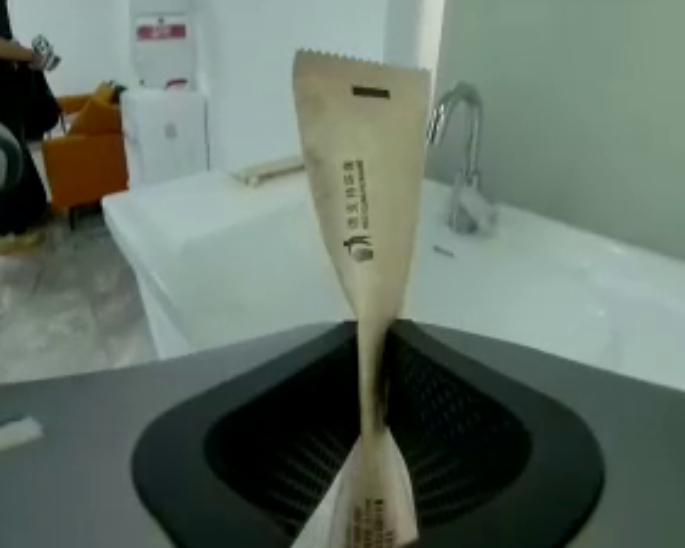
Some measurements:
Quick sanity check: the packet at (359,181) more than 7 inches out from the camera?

No.

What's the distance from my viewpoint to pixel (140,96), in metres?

~1.260 metres.

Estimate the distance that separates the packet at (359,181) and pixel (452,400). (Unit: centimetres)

~6.8 centimetres.

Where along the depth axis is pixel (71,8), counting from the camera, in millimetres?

~2688 millimetres.

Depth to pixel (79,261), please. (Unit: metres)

~1.802 metres.

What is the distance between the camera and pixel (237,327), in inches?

~17.4 inches.

